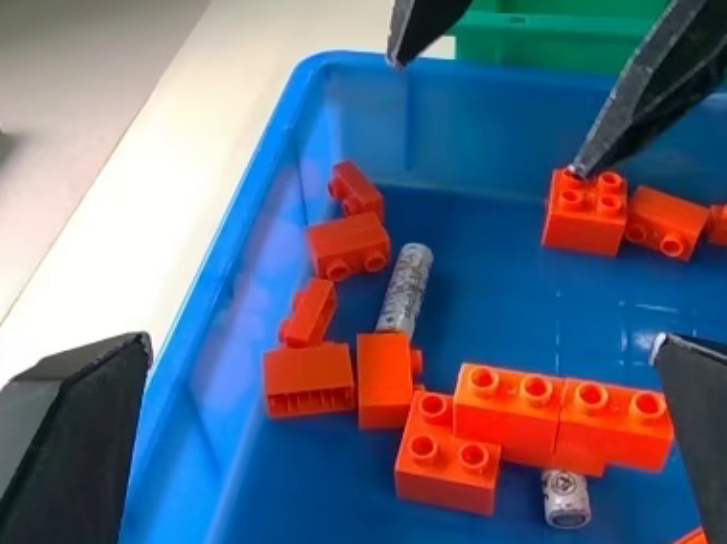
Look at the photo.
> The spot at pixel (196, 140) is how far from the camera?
355 mm.
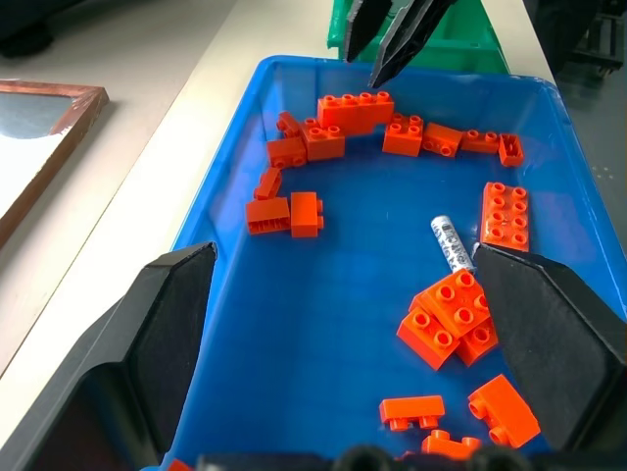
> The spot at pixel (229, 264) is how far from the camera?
239 mm.
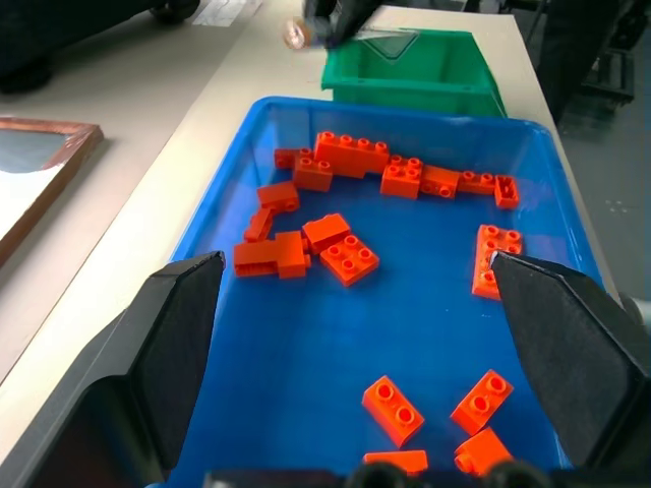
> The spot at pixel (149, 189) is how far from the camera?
324 mm.
